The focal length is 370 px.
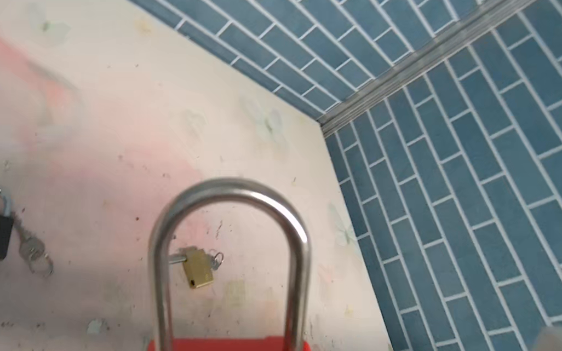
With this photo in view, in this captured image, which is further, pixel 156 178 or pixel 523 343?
pixel 523 343

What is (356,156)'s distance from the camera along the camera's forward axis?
85.4 centimetres

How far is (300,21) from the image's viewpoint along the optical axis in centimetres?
64.7

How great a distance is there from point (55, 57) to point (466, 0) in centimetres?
68.1

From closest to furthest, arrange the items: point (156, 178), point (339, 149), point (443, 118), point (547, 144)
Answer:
point (156, 178), point (547, 144), point (443, 118), point (339, 149)

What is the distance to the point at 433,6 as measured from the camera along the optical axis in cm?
71.2

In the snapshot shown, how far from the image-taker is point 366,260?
2.568 feet

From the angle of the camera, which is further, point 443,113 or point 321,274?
point 443,113

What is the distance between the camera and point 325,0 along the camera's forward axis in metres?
0.63

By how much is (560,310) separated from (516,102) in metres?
0.31

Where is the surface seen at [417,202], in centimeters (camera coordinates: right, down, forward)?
(25.3, 5.3, 75.1)

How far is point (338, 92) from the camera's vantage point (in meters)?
0.84

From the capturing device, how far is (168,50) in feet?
1.67

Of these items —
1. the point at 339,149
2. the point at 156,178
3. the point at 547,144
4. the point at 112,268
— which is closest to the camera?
the point at 112,268

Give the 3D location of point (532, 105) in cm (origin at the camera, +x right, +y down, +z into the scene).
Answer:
(40.1, -10.3, 68.4)

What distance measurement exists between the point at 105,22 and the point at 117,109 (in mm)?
120

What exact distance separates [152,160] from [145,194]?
44mm

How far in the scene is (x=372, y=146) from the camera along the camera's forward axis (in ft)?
2.74

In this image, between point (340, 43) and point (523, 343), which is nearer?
point (523, 343)

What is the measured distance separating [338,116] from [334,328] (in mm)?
474

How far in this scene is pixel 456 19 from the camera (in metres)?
0.76

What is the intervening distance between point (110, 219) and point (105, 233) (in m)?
0.01

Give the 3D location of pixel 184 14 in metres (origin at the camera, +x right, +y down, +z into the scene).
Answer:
(-0.153, -0.230, 0.570)
